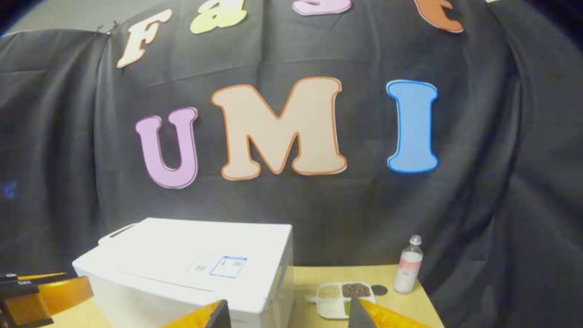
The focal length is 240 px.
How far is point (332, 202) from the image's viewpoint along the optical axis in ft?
2.152

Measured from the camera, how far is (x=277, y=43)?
24.85 inches

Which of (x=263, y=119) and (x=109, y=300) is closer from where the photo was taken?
(x=109, y=300)

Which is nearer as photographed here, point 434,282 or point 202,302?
point 202,302

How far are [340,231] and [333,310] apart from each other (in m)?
0.272

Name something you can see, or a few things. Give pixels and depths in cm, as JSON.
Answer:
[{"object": "microwave oven", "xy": [196, 280], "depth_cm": 28.3}, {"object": "bottle", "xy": [408, 264], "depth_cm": 47.4}]

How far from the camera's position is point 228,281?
0.286 metres

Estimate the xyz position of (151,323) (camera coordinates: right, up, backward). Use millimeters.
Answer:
(-253, -305, -265)

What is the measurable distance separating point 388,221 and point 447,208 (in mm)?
202

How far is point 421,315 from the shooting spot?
0.382 m

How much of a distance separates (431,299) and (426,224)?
13.99 inches

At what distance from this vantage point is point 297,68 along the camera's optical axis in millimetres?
626

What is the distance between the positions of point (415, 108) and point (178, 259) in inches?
27.77

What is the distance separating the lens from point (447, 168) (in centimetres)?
58.6

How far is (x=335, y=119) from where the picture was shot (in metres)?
0.624

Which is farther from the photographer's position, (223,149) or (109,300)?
(223,149)

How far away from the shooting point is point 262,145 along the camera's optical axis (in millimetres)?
659

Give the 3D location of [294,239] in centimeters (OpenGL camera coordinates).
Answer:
(1.1, -26.1, -68.3)
